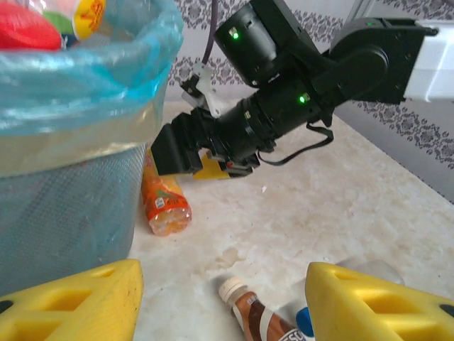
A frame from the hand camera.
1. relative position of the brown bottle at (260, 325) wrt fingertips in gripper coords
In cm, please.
3.9 centimeters right, then 19.9 centimeters down, then 12.2 centimeters forward
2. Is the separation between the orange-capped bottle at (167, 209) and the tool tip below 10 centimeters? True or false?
false
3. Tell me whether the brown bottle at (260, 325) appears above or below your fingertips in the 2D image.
below
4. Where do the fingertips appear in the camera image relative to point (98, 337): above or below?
above
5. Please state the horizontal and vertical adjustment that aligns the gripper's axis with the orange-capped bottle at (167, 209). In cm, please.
7.2 centimeters left, then 12.7 centimeters down
